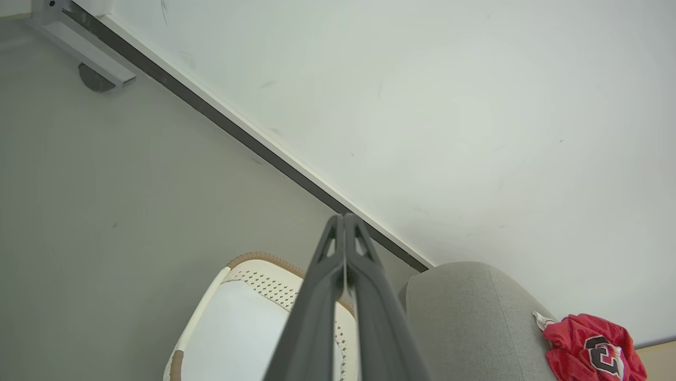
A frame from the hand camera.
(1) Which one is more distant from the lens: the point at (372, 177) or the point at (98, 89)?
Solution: the point at (372, 177)
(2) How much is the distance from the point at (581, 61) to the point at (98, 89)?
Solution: approximately 1.03 metres
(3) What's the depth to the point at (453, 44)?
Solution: approximately 0.53 metres
